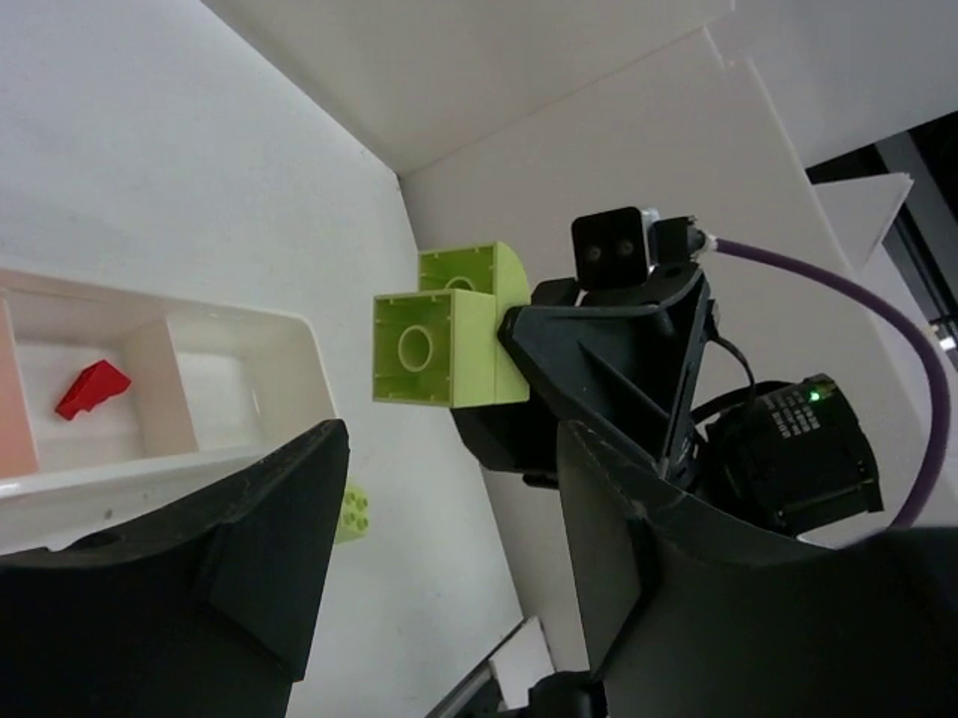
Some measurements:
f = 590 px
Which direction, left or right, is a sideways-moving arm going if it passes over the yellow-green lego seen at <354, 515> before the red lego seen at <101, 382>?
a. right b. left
b
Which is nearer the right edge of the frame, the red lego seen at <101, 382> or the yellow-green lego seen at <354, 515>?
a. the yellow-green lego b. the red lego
a
